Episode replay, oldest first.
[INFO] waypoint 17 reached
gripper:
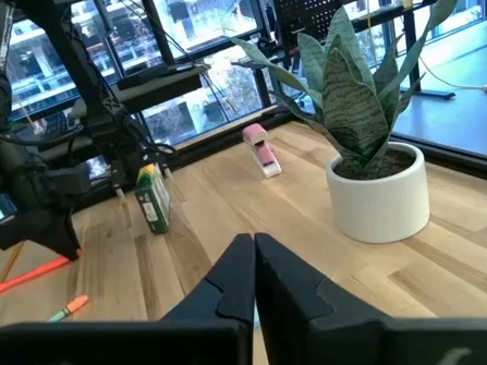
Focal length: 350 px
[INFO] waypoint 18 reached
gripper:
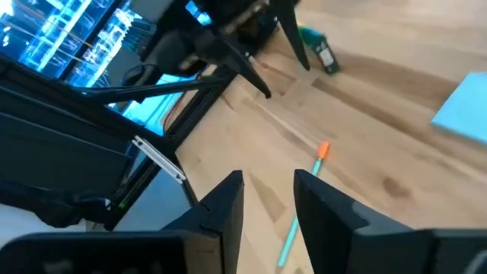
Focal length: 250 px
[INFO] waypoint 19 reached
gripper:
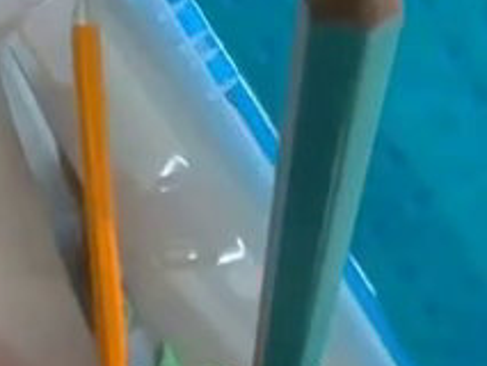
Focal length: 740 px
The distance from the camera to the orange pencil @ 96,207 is 206 millimeters.
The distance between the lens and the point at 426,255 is 251 millimeters.
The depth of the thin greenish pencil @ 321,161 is 65 millimeters.
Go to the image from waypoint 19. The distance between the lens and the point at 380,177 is 245 millimeters.
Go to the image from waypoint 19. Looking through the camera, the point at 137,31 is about 219 millimeters away.
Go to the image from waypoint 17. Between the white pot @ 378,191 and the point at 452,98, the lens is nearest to the white pot @ 378,191.
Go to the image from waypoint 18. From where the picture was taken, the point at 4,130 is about 474 millimeters away.
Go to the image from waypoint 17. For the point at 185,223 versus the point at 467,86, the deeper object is the point at 467,86.
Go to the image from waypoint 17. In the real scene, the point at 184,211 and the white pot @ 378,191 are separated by 316 millimeters, point to point.
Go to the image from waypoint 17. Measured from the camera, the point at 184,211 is 564 millimeters away.
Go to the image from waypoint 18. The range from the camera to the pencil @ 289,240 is 345 millimeters.
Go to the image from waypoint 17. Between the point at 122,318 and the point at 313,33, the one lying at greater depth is the point at 313,33.
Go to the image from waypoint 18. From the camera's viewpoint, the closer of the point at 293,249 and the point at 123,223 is the point at 293,249.
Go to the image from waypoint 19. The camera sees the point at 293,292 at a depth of 74 millimeters.
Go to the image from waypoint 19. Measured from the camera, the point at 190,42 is 221 millimeters away.
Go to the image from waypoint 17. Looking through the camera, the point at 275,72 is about 352 millimeters away.
